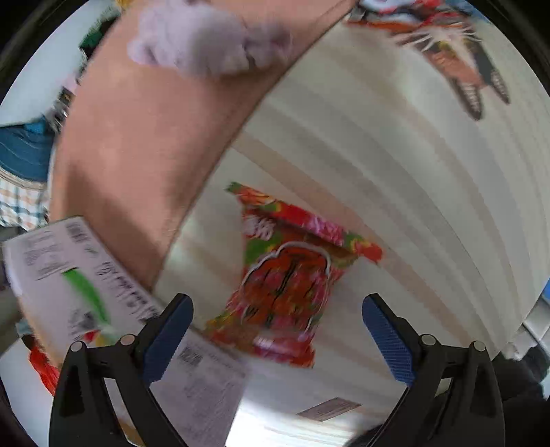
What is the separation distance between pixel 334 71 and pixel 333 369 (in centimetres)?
20.0

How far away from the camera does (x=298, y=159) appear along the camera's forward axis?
0.100 m

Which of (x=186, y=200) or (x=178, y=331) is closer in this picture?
(x=178, y=331)

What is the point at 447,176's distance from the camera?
3.67 inches

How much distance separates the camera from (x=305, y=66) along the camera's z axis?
0.087 metres

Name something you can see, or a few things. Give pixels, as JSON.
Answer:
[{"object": "pink band", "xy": [136, 145]}]

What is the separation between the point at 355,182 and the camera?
0.100 metres

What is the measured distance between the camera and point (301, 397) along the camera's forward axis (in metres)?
0.151

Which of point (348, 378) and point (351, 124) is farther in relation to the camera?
point (348, 378)

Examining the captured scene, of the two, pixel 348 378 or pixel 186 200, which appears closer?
pixel 186 200

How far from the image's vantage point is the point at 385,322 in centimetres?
7.8

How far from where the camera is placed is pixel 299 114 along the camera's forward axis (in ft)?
0.310

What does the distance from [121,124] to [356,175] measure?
15.6cm

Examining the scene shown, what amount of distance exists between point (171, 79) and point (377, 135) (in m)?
0.125

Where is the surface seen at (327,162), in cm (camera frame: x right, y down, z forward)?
(2.6, -3.6, 9.9)

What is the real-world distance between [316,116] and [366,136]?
0.092 feet

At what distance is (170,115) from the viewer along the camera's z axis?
98mm

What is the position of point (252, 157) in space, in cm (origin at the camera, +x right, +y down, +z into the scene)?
(-1.2, -3.9, 10.2)
